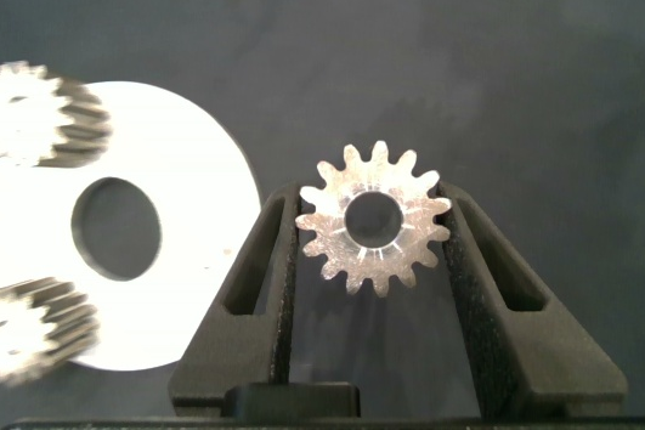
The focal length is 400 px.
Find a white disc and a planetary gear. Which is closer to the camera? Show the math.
White disc: at (173, 154), depth ≈ 18.1 cm
Planetary gear: at (38, 119), depth ≈ 16.0 cm
Compare the depths: 16.0 < 18.1
Answer: planetary gear
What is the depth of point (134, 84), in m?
0.181
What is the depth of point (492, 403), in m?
0.078
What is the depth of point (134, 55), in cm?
18.6
